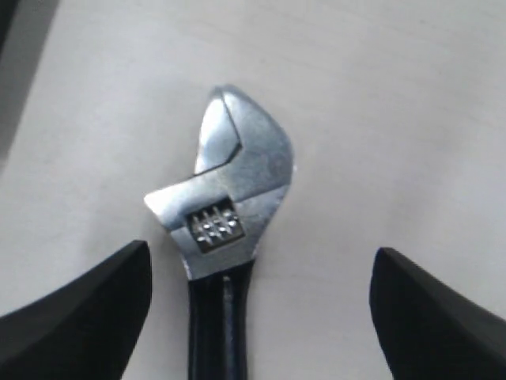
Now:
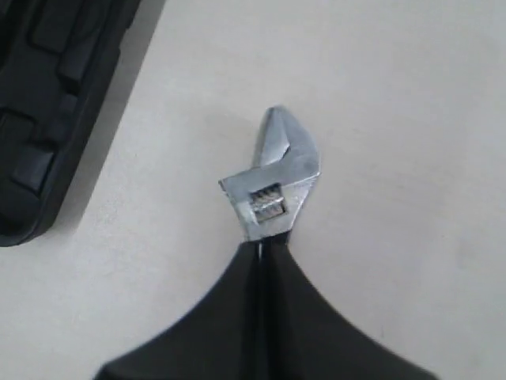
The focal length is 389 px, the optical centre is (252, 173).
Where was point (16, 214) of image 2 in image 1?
out of view
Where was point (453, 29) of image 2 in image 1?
out of view
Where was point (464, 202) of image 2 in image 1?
out of view
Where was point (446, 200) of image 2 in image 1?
out of view
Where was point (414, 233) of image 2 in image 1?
[485, 179]
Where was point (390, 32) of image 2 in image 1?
out of view
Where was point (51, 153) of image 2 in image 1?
out of view
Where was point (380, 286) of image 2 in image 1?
[435, 250]
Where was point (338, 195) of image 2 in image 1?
[384, 128]
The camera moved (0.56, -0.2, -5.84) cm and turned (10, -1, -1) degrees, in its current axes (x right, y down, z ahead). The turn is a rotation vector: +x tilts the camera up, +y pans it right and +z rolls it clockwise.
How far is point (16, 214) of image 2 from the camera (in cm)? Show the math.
Same point in image 1: out of view, so can't triangulate
Depth by eye ≈ 16.4 cm
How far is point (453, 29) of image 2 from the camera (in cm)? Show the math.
Same point in image 1: out of view, so can't triangulate
Depth by eye ≈ 20.6 cm
